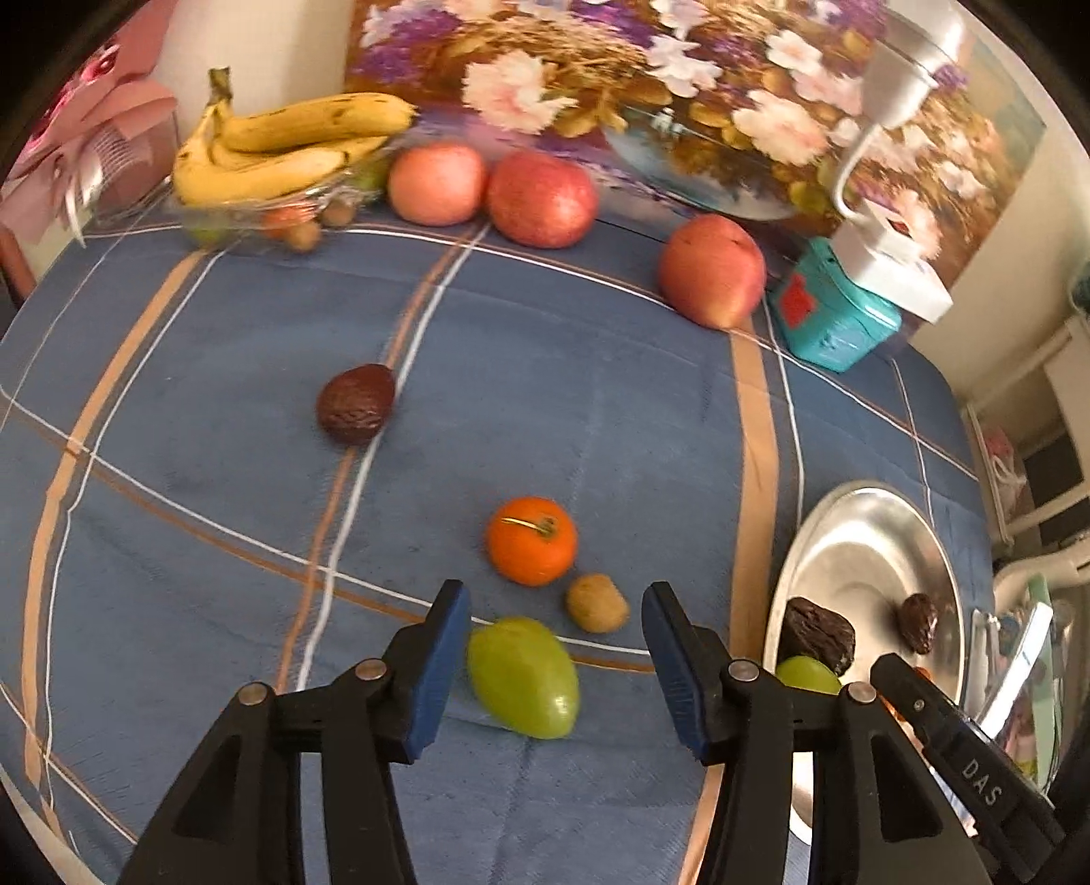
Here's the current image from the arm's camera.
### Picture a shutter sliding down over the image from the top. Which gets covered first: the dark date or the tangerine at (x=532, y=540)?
the dark date

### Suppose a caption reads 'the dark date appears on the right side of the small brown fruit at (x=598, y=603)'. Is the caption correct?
no

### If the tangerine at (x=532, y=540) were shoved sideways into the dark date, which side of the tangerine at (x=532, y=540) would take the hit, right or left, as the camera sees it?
left

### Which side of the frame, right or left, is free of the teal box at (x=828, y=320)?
left

